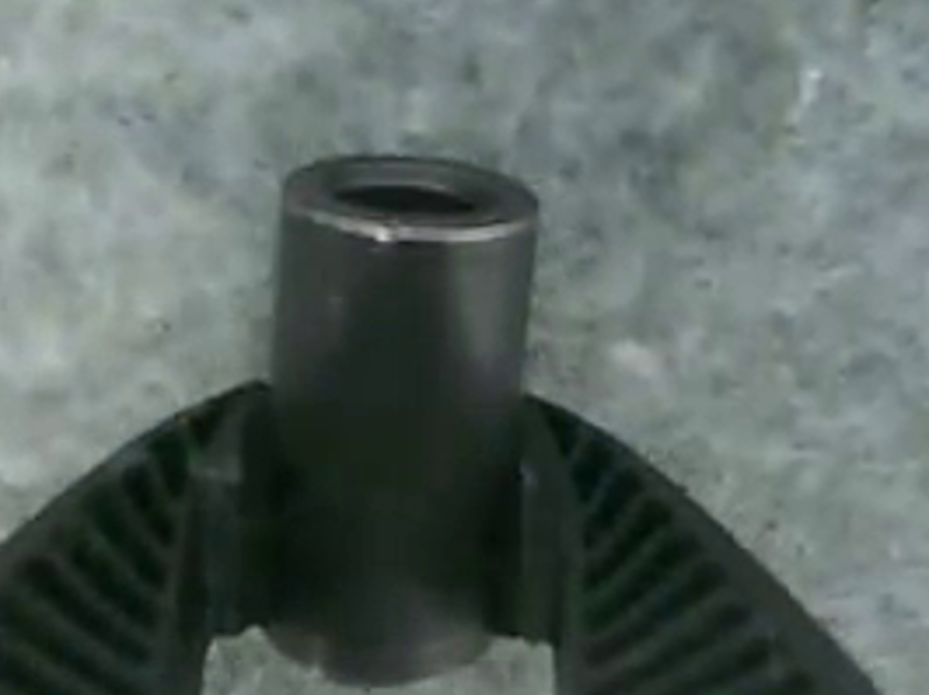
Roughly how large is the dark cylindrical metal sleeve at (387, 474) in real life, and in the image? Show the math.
True span ≈ 3.9 cm
Edges: (370, 681), (414, 159)
Span in the image = sqrt((414 - 370)^2 + (681 - 159)^2) = 524 px
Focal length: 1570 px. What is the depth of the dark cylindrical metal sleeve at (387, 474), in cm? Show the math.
Depth = focal length * true span / span in the image = 1570 * 3.9 / 524 = 11.7 cm
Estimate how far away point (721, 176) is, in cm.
13.3
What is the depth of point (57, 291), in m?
0.13
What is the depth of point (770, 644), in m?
0.10
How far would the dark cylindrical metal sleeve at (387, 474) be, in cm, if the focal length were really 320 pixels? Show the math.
Depth = focal length * true span / span in the image = 320 * 3.9 / 524 = 2.4 cm
